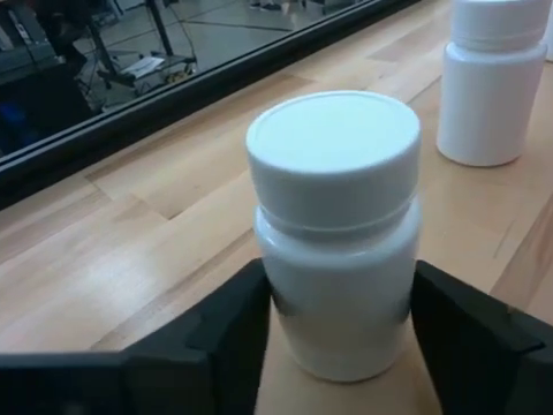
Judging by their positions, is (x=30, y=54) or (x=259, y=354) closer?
(x=259, y=354)

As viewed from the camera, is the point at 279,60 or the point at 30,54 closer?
the point at 279,60

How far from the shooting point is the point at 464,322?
0.071m

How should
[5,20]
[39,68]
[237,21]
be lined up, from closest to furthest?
[39,68] < [5,20] < [237,21]

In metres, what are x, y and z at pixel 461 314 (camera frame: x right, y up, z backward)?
(0.037, -0.021, -0.072)

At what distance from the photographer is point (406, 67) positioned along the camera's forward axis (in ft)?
0.909

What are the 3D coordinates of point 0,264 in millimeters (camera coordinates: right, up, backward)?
(-127, -26, -182)

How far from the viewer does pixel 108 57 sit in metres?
3.105

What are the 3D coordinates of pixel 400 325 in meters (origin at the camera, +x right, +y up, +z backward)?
(0.033, -0.031, -0.095)

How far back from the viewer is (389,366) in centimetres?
10.4

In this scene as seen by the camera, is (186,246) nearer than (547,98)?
Yes

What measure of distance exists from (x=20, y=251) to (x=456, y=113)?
213 mm

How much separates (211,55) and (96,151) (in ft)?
11.079

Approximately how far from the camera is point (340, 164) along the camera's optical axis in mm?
62

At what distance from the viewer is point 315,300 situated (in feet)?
0.265

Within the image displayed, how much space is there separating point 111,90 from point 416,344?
3.230 meters

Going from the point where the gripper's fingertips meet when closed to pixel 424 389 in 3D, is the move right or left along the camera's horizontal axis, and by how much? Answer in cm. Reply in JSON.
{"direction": "right", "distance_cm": 2.2}

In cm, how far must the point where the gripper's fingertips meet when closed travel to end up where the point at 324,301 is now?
2.9

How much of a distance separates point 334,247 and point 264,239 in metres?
0.016

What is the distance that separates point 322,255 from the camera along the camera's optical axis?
0.073 metres

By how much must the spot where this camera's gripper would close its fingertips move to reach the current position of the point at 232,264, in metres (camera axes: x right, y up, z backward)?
(-0.036, -0.003, -0.043)

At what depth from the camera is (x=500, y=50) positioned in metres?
0.134

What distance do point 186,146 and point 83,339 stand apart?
0.439ft

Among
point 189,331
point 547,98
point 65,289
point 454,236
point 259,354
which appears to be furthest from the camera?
point 547,98

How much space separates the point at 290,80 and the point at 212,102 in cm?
6.4

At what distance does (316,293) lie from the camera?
0.259 ft

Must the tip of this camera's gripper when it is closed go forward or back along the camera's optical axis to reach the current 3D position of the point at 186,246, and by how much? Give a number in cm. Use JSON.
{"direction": "forward", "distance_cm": 5.7}
